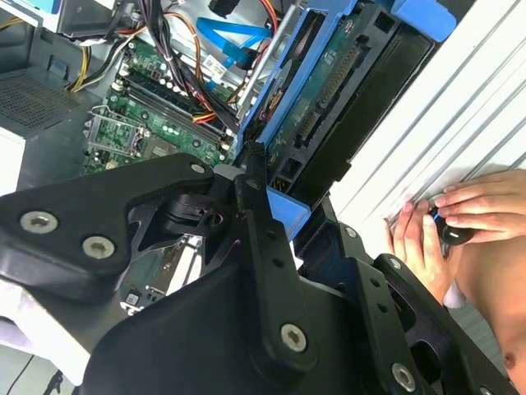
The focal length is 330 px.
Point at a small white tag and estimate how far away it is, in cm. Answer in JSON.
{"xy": [218, 70], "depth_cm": 35.4}
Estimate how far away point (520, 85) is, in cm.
39.8
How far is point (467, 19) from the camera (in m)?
0.368
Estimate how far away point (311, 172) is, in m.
0.126
